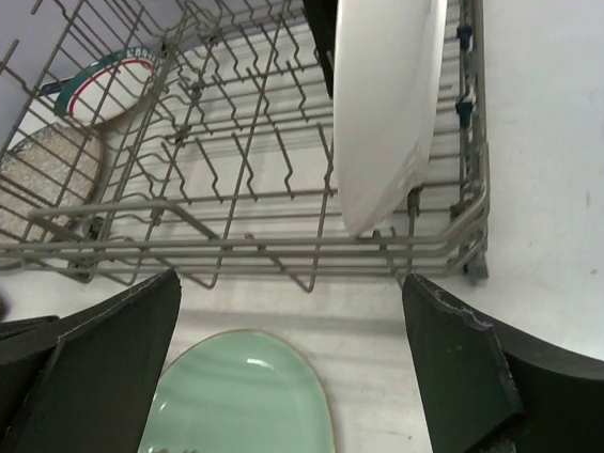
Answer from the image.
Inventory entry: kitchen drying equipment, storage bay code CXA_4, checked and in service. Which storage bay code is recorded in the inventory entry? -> CXA_4
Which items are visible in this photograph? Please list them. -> Wire rack, several plates, dark gripper fingers
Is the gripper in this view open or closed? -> Open
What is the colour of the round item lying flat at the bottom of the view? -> The round item is pale green.
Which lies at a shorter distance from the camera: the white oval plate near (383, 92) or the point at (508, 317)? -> Looks like the white oval plate near (383, 92).
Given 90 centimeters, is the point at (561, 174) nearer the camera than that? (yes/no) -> yes
